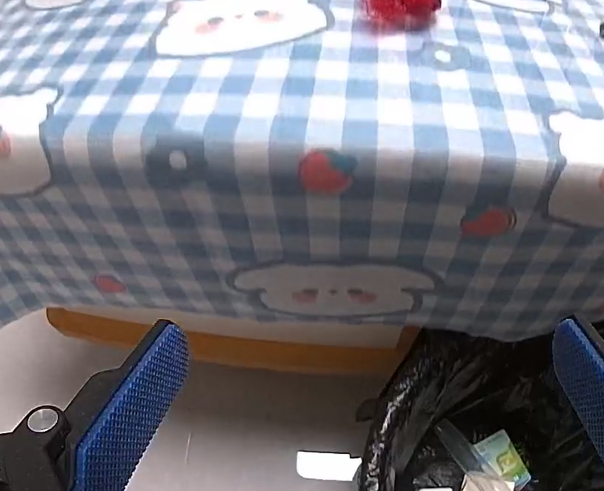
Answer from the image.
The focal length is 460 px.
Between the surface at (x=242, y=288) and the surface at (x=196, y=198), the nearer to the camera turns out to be the surface at (x=196, y=198).
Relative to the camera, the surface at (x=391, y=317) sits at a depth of 30.2cm.
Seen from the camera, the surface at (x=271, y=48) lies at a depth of 22.5cm.
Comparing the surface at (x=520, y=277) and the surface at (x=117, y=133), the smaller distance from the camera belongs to the surface at (x=117, y=133).
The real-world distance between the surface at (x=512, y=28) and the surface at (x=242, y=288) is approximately 23.5cm.
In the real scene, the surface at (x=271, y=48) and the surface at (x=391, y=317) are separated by 18.8cm, point to point.
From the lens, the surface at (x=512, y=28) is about 23.4cm away.
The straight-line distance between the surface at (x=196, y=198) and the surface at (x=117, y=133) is 4.9cm.
